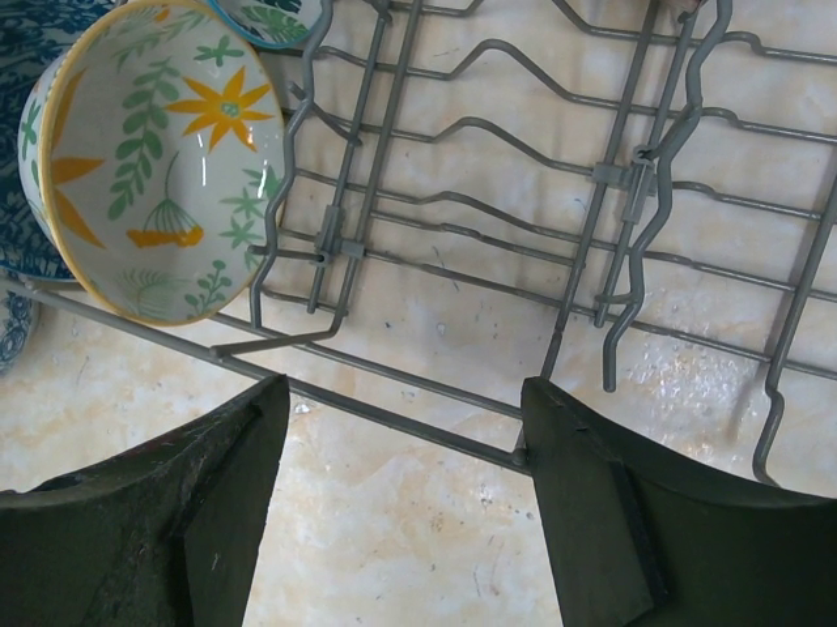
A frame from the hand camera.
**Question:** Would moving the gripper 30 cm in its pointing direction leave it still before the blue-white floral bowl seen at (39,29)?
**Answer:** no

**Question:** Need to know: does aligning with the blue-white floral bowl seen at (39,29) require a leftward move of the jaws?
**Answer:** yes

